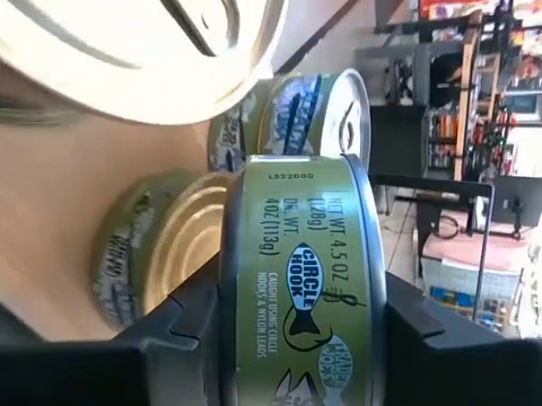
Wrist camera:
Estimate how far from the lens the rims at [230, 303] is.
Around 7.6 cm.
How far is the rims at [230, 303] located from the spot at [243, 371]?
Around 1.4 cm.
Give the depth of the spot at [243, 371] relative to the camera.
Around 7.3 cm.
